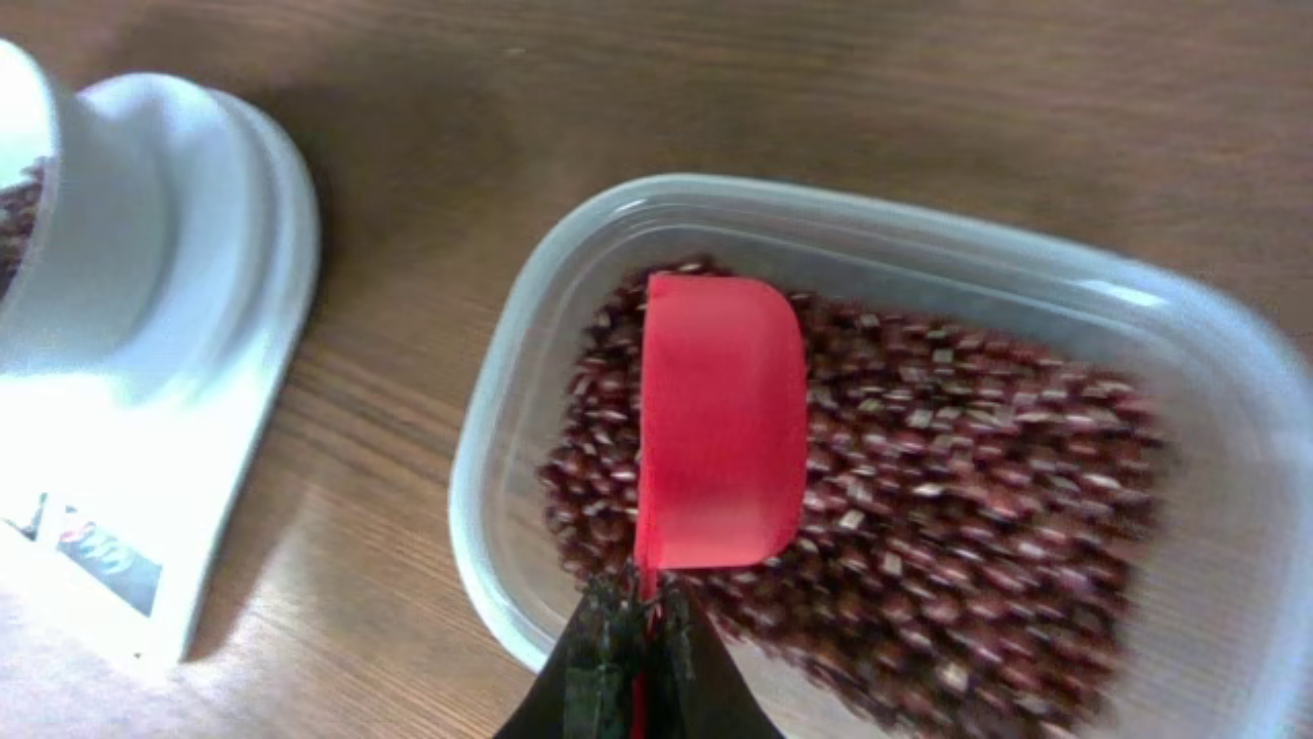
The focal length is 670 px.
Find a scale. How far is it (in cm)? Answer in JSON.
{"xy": [130, 434], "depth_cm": 25.8}
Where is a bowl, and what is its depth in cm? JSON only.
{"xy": [1115, 308], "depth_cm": 12.1}
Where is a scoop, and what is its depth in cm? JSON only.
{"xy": [723, 481], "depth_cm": 9.8}
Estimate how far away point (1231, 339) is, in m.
0.112
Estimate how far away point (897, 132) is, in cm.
21.0
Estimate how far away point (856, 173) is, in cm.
21.2
